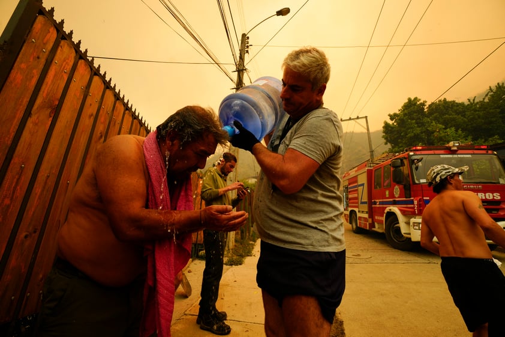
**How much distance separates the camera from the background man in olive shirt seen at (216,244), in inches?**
about 114.0 inches

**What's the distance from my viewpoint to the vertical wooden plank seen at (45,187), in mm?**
about 1934 millimeters

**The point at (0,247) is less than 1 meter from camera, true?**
nope

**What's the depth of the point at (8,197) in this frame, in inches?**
about 67.8 inches

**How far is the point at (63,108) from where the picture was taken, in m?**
about 2.012 meters

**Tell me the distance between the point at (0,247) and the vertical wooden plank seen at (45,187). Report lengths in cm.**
about 42.1 centimeters

